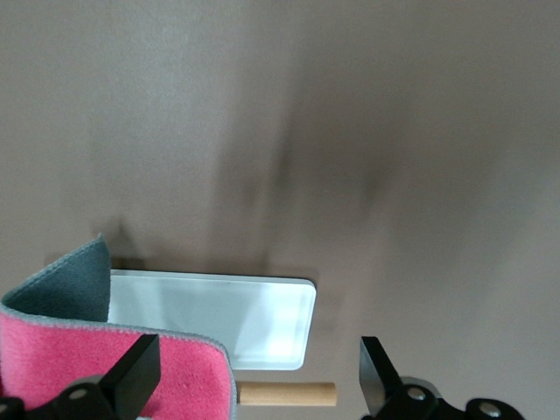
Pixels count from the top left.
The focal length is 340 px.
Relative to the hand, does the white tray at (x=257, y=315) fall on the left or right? Left
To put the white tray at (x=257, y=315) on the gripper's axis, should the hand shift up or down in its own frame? Down
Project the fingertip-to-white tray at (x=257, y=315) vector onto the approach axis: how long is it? 14.6 cm
